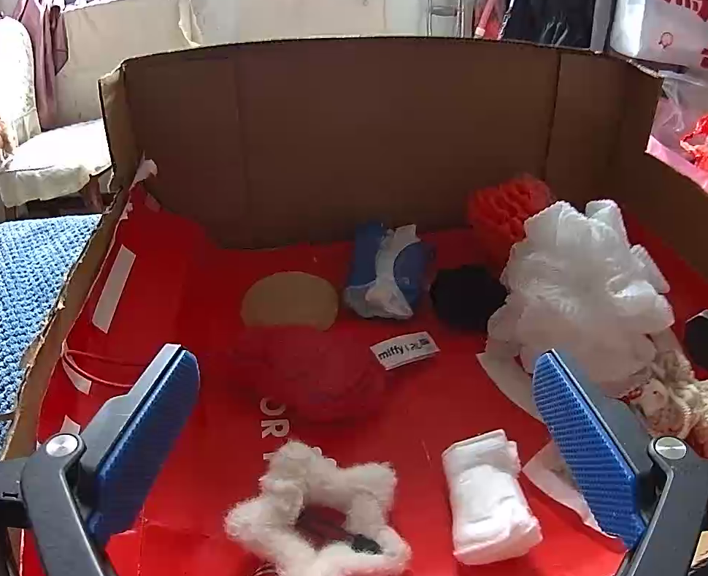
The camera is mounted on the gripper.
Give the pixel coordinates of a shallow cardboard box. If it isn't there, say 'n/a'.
(390, 127)
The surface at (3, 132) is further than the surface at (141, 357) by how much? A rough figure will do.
Roughly 0.93 m
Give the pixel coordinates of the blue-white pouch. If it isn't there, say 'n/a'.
(386, 270)
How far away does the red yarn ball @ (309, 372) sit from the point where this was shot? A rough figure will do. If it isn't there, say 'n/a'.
Roughly 0.19 m
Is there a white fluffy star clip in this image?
Yes
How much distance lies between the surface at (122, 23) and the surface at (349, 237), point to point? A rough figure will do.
Roughly 1.75 m
